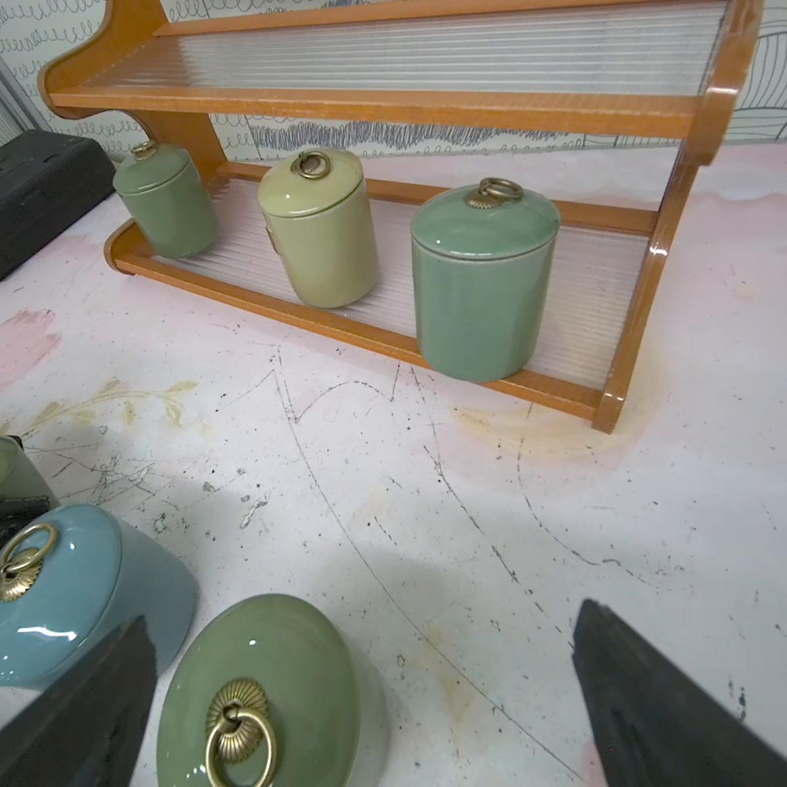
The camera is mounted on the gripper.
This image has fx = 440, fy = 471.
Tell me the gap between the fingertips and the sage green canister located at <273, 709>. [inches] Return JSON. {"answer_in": 3.1}
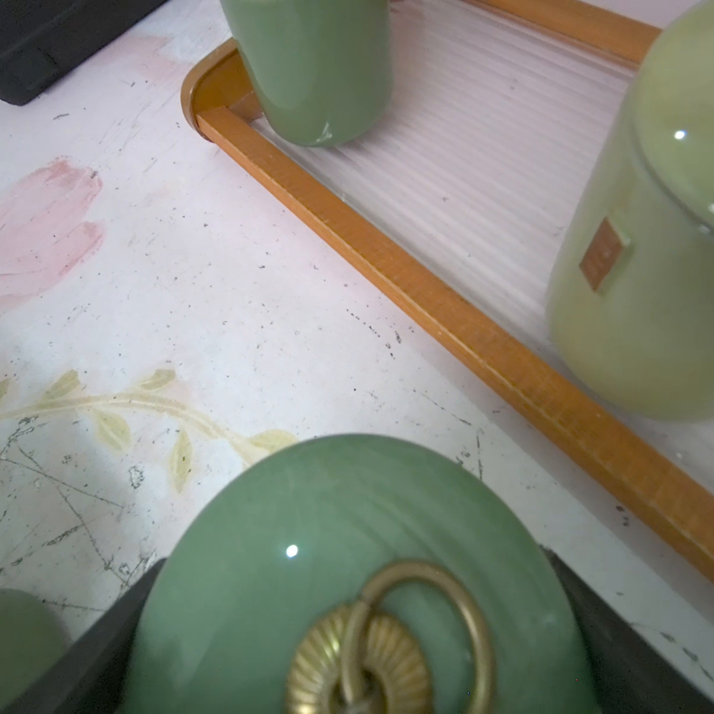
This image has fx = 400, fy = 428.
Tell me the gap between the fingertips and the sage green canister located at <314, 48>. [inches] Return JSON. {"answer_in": 7.4}
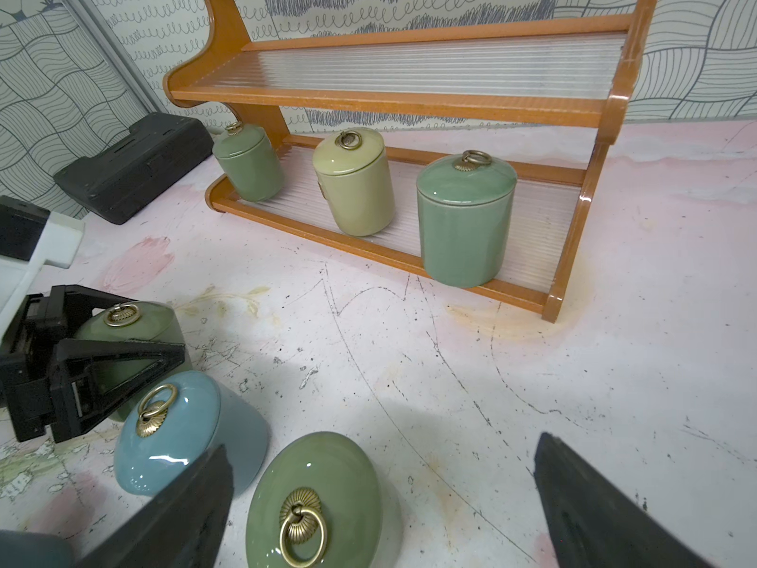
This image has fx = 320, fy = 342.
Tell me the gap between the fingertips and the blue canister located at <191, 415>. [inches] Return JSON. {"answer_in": 6.8}
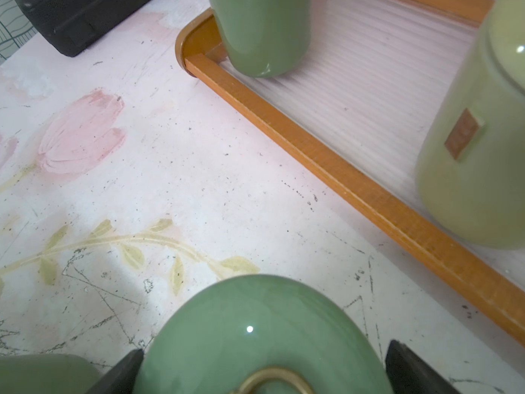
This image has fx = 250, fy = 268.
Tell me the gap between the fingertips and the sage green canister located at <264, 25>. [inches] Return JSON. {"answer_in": 7.6}
